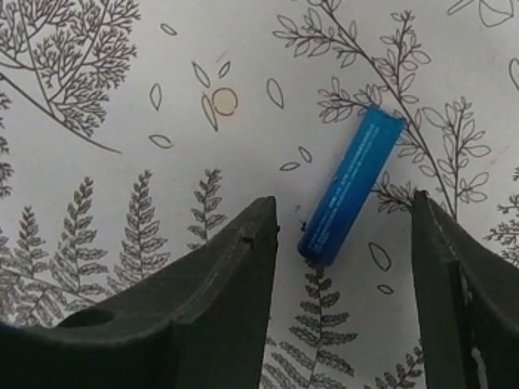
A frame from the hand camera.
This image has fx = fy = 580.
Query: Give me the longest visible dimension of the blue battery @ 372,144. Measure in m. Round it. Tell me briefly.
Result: The length of the blue battery @ 372,144 is about 0.04 metres.
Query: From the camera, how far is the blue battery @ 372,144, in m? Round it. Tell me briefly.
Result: The range from the camera to the blue battery @ 372,144 is 0.15 metres.
